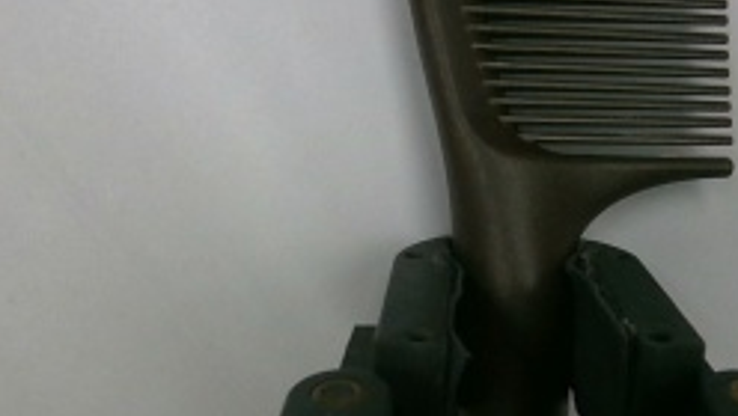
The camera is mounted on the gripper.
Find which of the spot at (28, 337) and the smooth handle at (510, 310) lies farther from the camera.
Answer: The spot at (28, 337)
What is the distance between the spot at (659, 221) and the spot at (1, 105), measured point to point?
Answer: 10.6cm
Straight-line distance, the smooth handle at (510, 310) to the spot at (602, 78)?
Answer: 3.3cm
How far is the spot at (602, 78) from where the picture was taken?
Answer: 8.2cm
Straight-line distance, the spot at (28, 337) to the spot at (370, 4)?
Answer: 7.7cm
